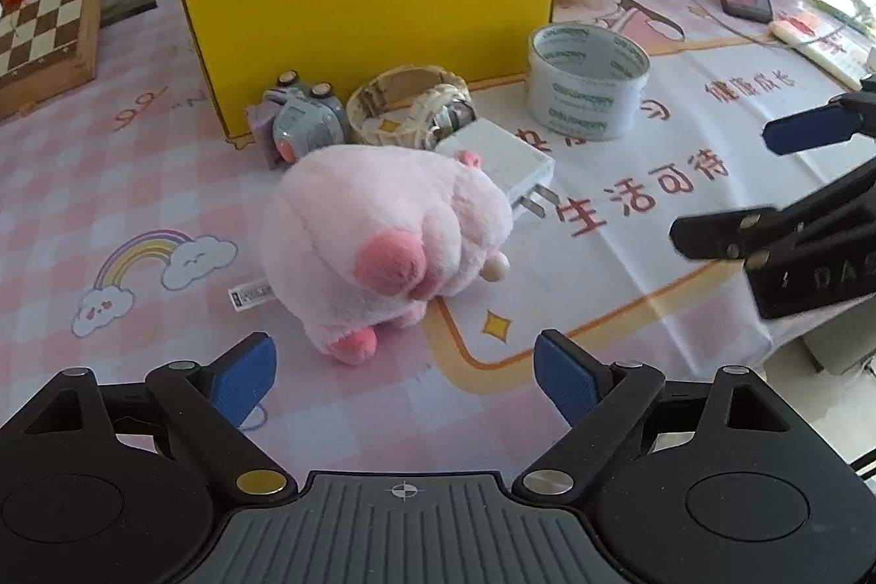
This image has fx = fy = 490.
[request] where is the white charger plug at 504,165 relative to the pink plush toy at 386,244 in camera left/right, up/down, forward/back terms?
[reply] Right: 5.6 centimeters, up: 3.5 centimeters and forward: 9.2 centimeters
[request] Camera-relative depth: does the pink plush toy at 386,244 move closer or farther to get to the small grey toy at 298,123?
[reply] Farther
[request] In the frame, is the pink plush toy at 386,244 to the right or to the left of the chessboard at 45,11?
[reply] Right
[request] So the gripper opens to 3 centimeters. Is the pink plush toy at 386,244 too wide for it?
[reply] Yep
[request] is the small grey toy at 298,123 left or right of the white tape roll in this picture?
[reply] Left
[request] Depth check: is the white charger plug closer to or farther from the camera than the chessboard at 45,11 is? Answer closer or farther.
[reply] Closer
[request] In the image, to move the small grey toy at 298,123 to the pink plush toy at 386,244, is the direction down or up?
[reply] Down
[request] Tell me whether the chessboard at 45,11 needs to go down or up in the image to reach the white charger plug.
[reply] Down
